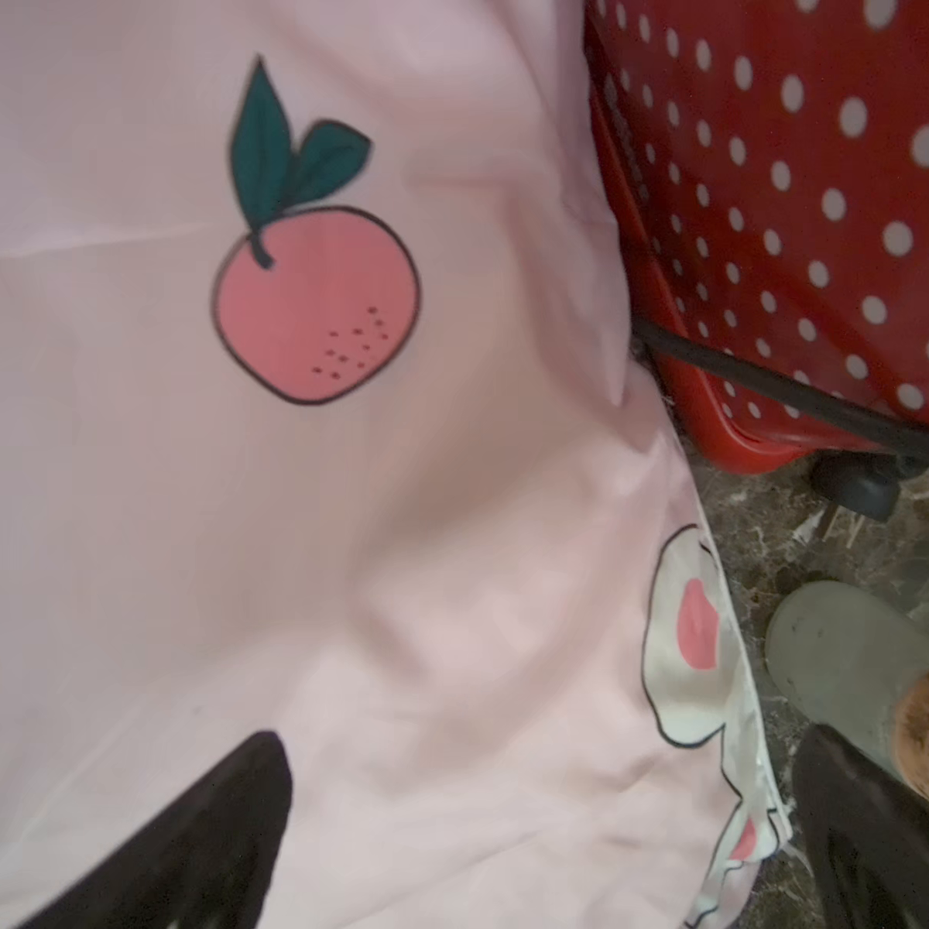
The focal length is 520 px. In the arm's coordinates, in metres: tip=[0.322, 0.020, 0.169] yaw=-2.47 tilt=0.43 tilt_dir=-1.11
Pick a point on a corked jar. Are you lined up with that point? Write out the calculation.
Corked jar: at (925, 709)
Spot straight below the gripper: (523, 655)
Offset right in the image ≈ 0.146 m
Offset up in the image ≈ -0.033 m
Image right, in the arm's axes = (cos(yaw), sin(yaw)) = (cos(-2.47), sin(-2.47)) = (-0.783, -0.622)
Image up, in the arm's axes = (-sin(yaw), cos(yaw)) = (0.622, -0.783)
Move = offset right * image right + offset up * image up = 0.146 * (-0.783, -0.622) + (-0.033) * (0.622, -0.783) = (-0.135, -0.065) m
Target = tip + move = (0.322, 0.020) + (-0.135, -0.065) = (0.187, -0.045) m
Length of the move = sqrt((-0.135)^2 + (-0.065)^2) = 0.150 m
Lined up (within 0.02 m)? 0.150 >= 0.02, so no
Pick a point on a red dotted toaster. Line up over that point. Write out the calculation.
Red dotted toaster: at (886, 200)
Spot straight below the gripper: (523, 655)
Offset right in the image ≈ 0.069 m
Offset up in the image ≈ 0.100 m
Image right, in the arm's axes = (cos(yaw), sin(yaw)) = (cos(-2.47), sin(-2.47)) = (-0.783, -0.622)
Image up, in the arm's axes = (-sin(yaw), cos(yaw)) = (0.622, -0.783)
Move = offset right * image right + offset up * image up = 0.069 * (-0.783, -0.622) + 0.100 * (0.622, -0.783) = (0.008, -0.121) m
Target = tip + move = (0.322, 0.020) + (0.008, -0.121) = (0.330, -0.101) m
Length of the move = sqrt(0.008^2 + (-0.121)^2) = 0.121 m
Lined up already (within 0.02 m)? 0.121 >= 0.02, so no
